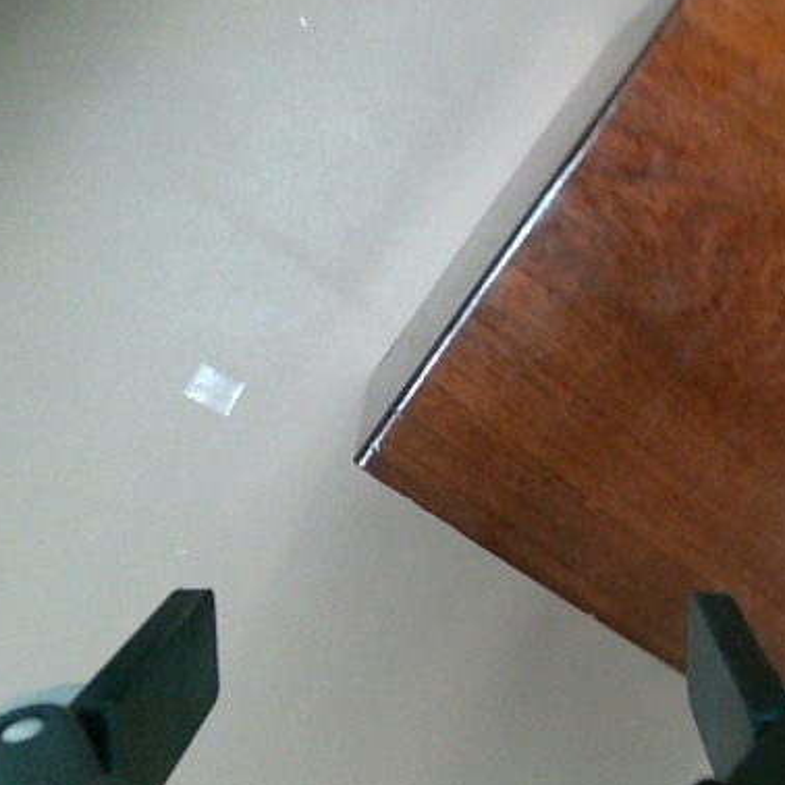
Is the small pale scrap seen at x=214, y=389 located on the left relative to the gripper in this image? True or false? true
Along the tool's pointing axis, how far past the tip is the small pale scrap seen at x=214, y=389? 13.0 inches
